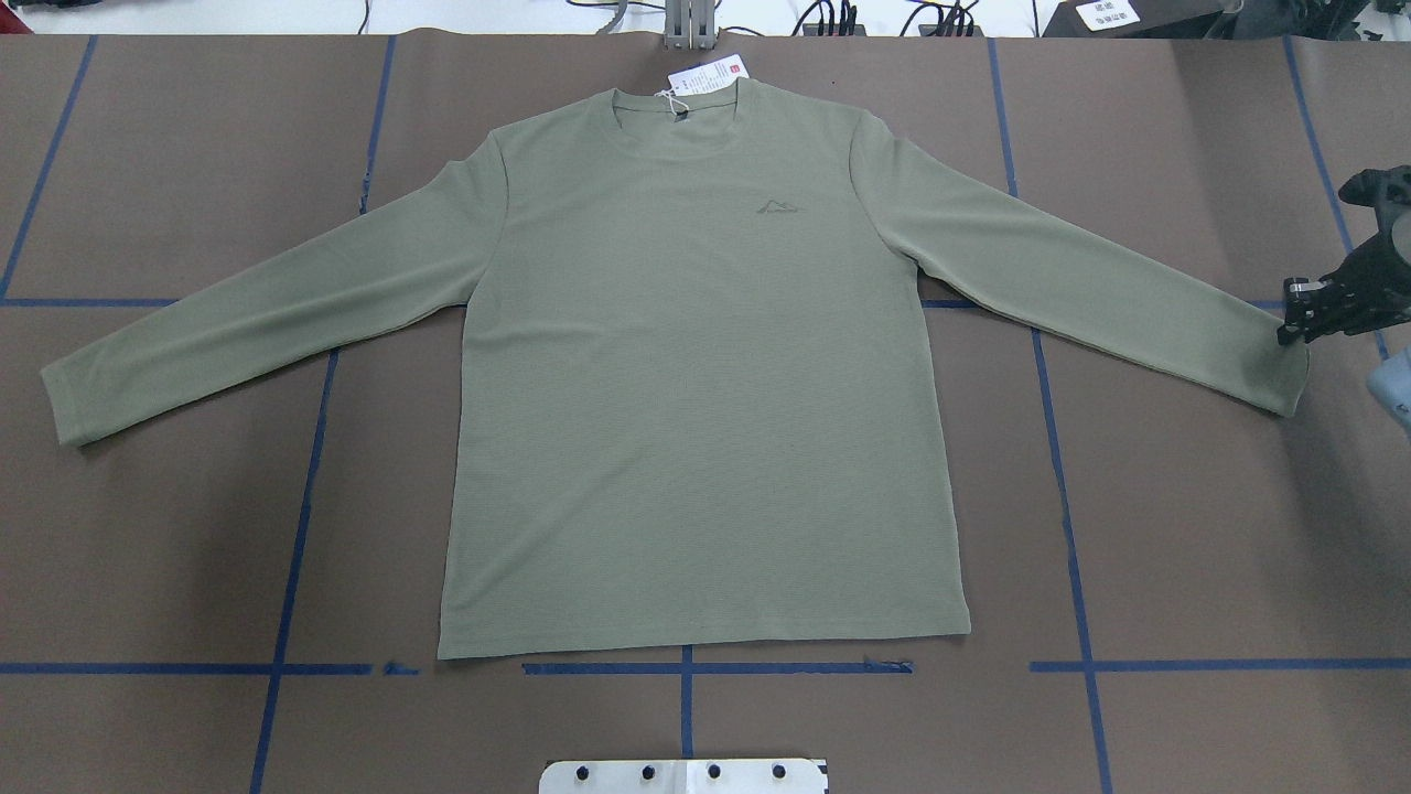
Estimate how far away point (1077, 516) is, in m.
0.817
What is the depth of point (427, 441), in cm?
83.4
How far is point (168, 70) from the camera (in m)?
1.019
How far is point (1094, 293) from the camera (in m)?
0.902
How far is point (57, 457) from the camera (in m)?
0.822
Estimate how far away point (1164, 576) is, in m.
0.793
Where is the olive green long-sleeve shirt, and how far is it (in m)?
(696, 405), 0.850 m
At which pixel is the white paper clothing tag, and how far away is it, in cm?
(724, 71), 102.0 cm
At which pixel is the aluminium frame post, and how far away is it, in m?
(688, 24), 0.990 m
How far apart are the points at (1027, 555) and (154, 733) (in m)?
0.873
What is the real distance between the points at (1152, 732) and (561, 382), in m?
0.690
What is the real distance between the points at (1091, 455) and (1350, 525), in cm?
27.7
